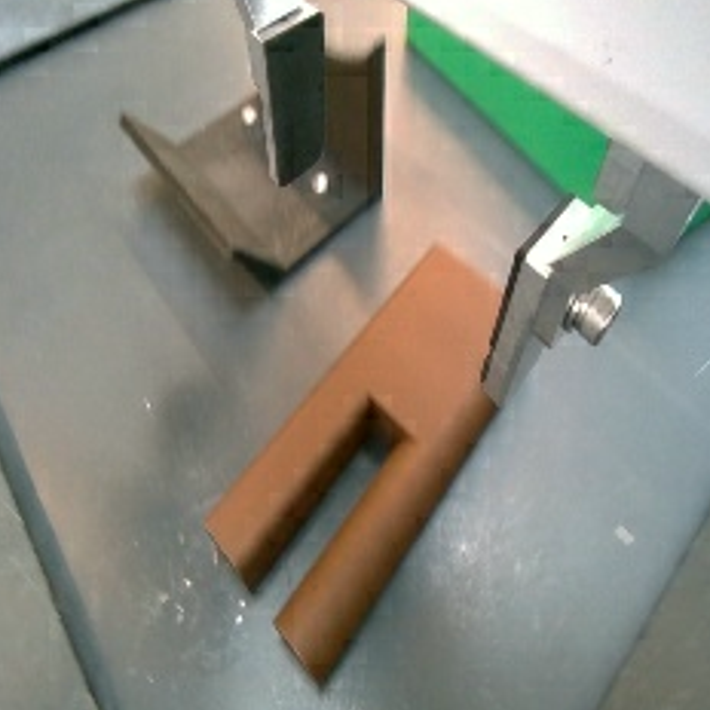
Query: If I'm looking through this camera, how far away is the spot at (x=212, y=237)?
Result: ~9.3 inches.
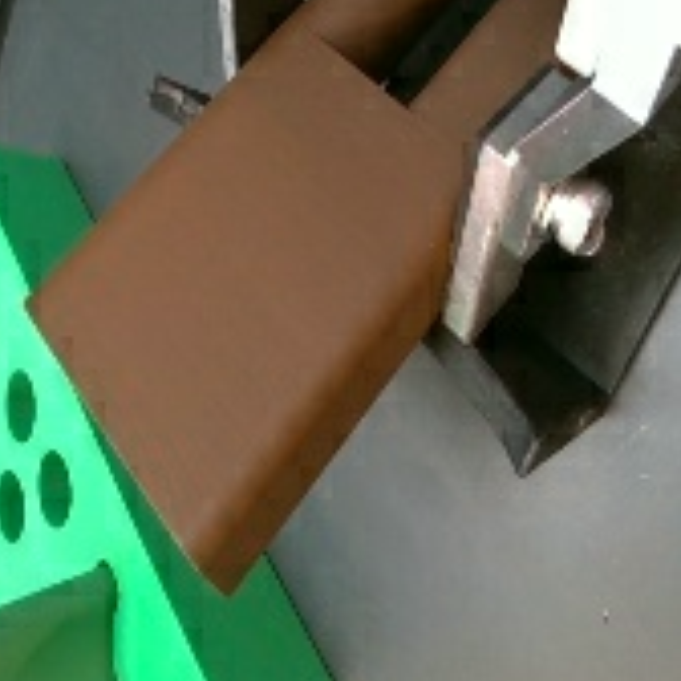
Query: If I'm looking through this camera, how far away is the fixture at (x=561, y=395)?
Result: ~5.7 inches.
